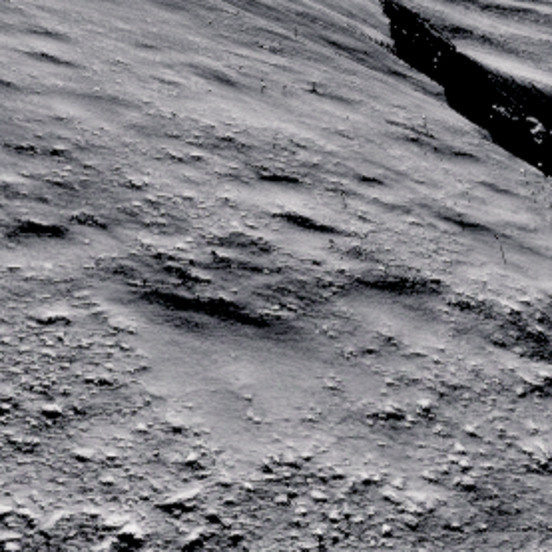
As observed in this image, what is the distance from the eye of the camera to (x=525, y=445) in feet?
12.7

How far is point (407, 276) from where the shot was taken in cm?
568

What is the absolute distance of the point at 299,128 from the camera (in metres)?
8.68

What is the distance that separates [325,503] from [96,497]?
111 cm

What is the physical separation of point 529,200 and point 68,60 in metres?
6.17

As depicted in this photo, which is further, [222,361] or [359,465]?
[222,361]

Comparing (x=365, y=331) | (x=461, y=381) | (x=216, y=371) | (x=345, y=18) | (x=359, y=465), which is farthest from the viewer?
(x=345, y=18)

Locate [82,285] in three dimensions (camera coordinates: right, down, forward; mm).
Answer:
(-1246, 110, 4462)

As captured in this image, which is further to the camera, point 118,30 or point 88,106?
point 118,30

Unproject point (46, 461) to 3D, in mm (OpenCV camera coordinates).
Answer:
(-1081, 903, 3086)

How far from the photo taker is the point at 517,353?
16.3 ft

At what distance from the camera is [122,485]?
3.03 m

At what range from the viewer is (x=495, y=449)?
378cm

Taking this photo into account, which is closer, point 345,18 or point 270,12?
point 270,12

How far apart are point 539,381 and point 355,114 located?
630 centimetres

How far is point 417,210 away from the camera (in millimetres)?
7385

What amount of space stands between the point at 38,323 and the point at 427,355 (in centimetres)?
258

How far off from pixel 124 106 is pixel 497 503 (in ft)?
19.6

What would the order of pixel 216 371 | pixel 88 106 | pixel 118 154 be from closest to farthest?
pixel 216 371
pixel 118 154
pixel 88 106

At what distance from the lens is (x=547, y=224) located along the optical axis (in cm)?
838

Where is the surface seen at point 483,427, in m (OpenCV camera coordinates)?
(1.37, 0.99, 3.95)

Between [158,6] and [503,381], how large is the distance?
10.2m

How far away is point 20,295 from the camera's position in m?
4.23
